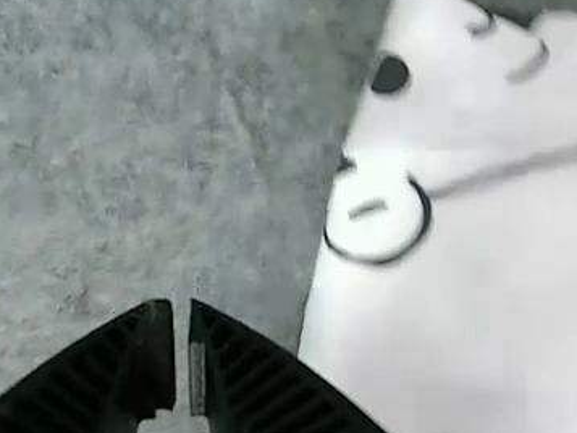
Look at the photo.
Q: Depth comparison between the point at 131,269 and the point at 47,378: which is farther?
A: the point at 131,269
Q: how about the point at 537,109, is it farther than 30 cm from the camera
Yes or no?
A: no
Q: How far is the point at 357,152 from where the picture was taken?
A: 18.8 cm
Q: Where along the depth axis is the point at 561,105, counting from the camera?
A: 18.7 cm
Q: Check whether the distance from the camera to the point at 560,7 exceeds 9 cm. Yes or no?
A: yes
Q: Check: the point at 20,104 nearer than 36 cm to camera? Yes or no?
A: yes
